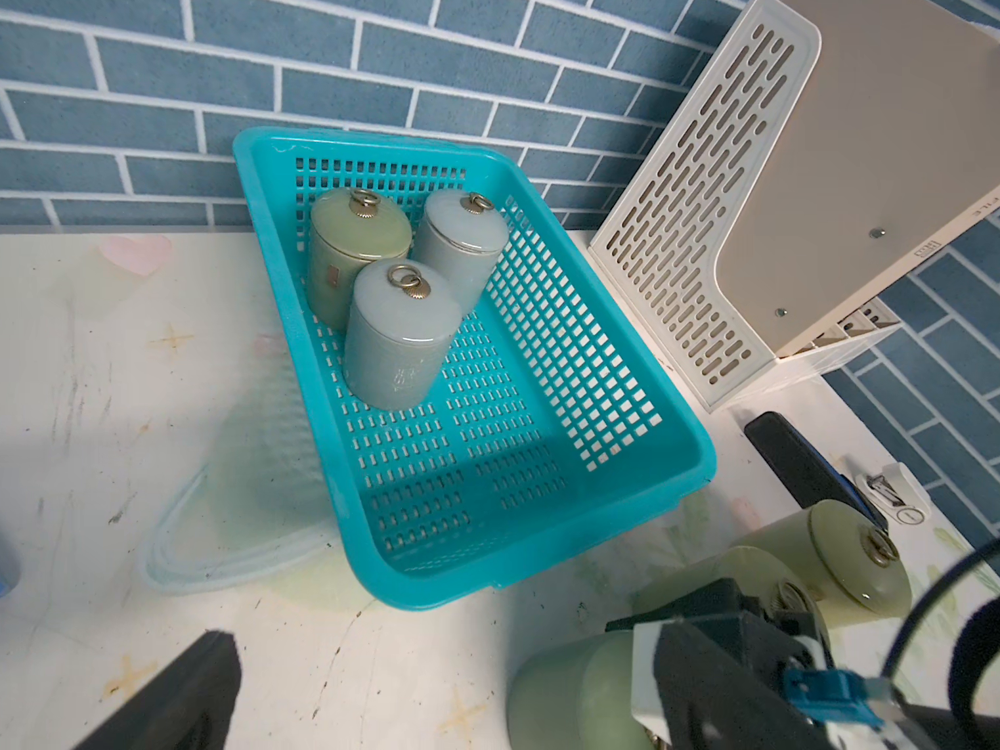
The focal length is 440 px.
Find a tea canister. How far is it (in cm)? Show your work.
Position in the image: (405, 310)
Endpoints: (391, 409), (414, 261)
Size in the image = sqrt((414 - 391)^2 + (409 - 261)^2) = 150 px
Real size ≈ 11.2 cm
Distance from the camera = focal length * real size / size in the image = 440 * 11.2 / 150 = 32.9 cm
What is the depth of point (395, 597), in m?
0.194
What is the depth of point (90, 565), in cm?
25.6
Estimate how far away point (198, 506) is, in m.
0.289
